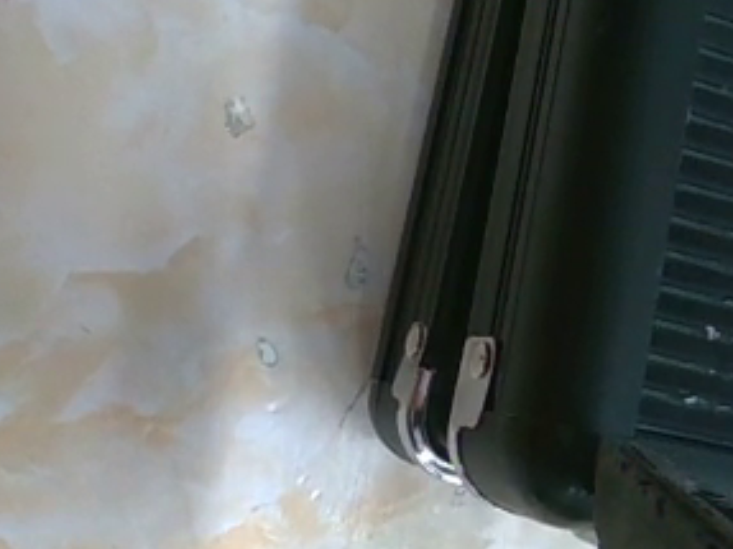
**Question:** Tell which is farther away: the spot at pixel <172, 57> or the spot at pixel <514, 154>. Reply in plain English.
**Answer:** The spot at pixel <172, 57> is farther.

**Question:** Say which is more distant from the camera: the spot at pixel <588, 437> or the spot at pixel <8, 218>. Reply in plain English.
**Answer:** The spot at pixel <8, 218>, by depth.

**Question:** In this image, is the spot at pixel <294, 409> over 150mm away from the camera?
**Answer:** yep

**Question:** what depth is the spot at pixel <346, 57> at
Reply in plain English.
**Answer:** Looks like 225mm.

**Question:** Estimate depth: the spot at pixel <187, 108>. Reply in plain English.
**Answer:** The spot at pixel <187, 108> sits about 216mm away.

